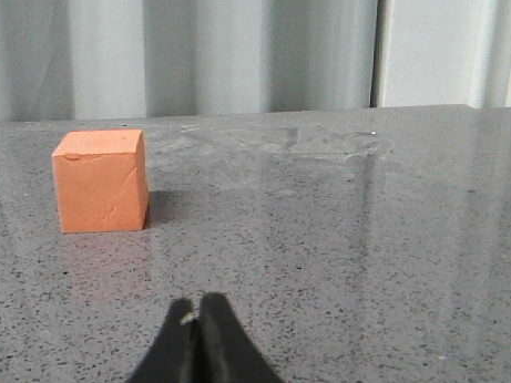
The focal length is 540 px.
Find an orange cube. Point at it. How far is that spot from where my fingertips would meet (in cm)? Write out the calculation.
Where the fingertips would meet: pixel (209, 338), depth ≈ 11.7 cm
Orange cube: pixel (100, 165), depth ≈ 38.8 cm
Forward = object depth − fingertip depth = 38.8 − 11.7 = 27.1 cm
Right of the fingertips ≈ -7.1 cm
Down from the fingertips ≈ -4.8 cm
Straight-line distance = √(forward² + right² + down²) = √(27.1² + (-7.1)² + (-4.8)²) = 28.4 cm
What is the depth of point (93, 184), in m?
0.392
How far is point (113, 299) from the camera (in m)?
0.319
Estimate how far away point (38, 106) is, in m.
0.741
